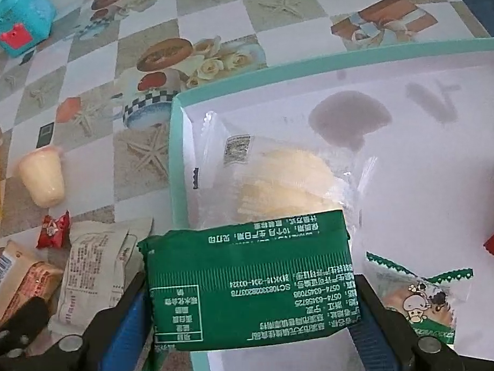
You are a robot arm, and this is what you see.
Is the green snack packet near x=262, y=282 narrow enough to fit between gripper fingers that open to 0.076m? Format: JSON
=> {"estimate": true}
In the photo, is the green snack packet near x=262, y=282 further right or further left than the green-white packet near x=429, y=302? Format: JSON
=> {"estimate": "left"}
